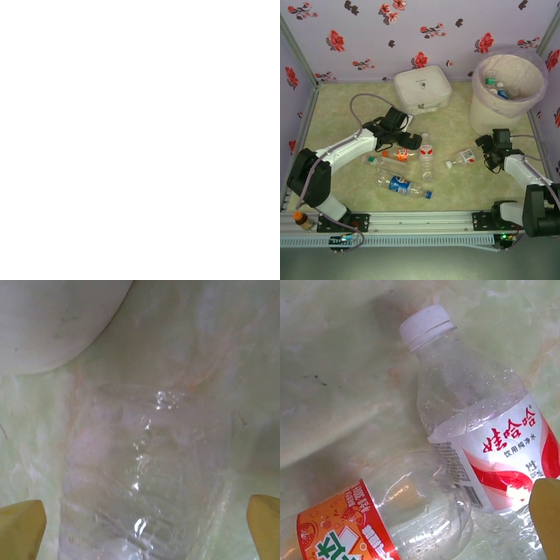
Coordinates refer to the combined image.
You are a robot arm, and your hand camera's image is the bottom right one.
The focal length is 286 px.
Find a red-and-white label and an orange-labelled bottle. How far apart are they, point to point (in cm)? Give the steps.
Red-and-white label: at (482, 429), depth ≈ 15.1 cm
Orange-labelled bottle: at (344, 534), depth ≈ 13.9 cm
Offset across the image ≈ 8.7 cm
Depth offset = 15.1 - 13.9 = 1.2 cm
Straight-line distance = √(offset across the image² + depth offset²) = √(8.7² + 1.2²) = 8.8 cm
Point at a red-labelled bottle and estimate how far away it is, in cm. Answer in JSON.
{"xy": [493, 445], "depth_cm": 14.9}
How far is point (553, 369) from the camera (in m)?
0.231
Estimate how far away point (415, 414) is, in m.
0.208
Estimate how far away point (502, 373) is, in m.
0.164
